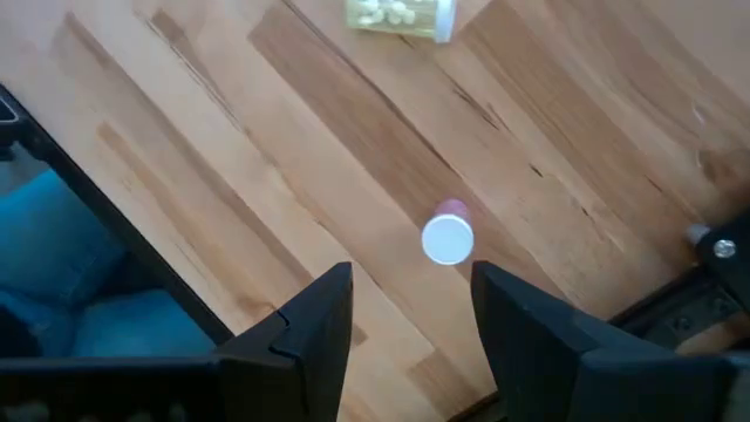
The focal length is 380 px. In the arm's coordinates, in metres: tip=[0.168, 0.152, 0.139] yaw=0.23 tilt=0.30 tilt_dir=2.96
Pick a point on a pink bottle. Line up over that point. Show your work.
Pink bottle: pixel (447, 238)
Spot straight below the gripper: (461, 185)
Gap right in the picture: about -0.002 m
Gap up in the picture: about -0.017 m
Picture right, in the arm's axes = (cos(yaw), sin(yaw)) = (cos(0.23), sin(0.23)) = (0.974, 0.228)
Picture up, in the arm's axes = (-sin(yaw), cos(yaw)) = (-0.228, 0.974)
Move = gap right * picture right + gap up * picture up = -0.002 * (0.974, 0.228) + (-0.017) * (-0.228, 0.974) = (0.002, -0.017) m
Goal = tip + move = (0.168, 0.152) + (0.002, -0.017) = (0.170, 0.135) m
Length of the move = sqrt(0.002^2 + (-0.017)^2) = 0.017 m
Already lined up (within 0.02 m)? 0.017 < 0.02, so yes
